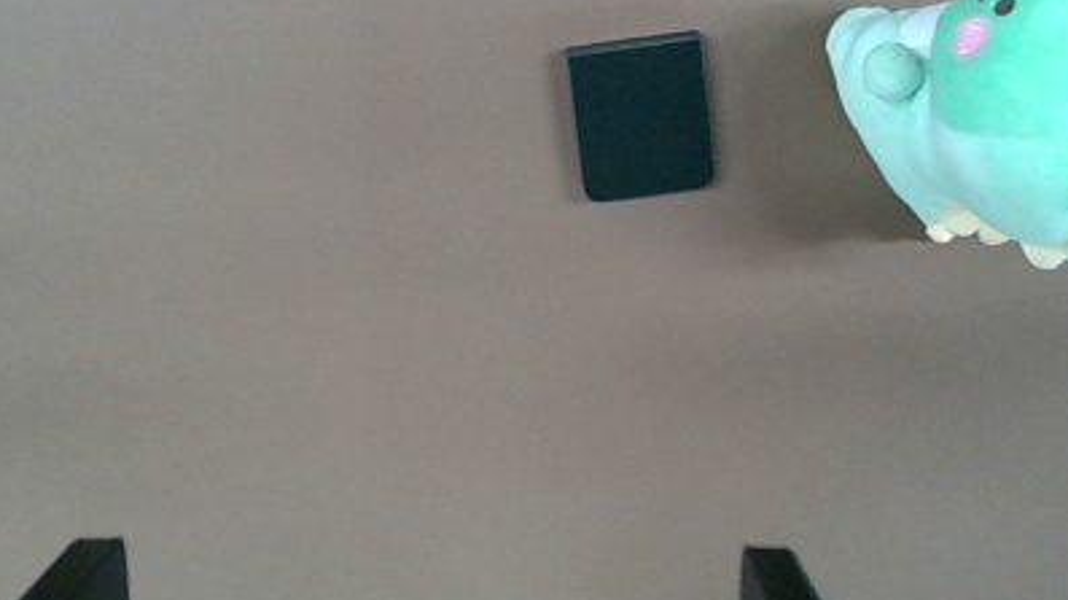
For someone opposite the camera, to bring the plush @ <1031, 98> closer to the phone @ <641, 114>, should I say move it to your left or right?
right
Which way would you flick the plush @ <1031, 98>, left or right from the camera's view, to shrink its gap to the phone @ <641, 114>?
left
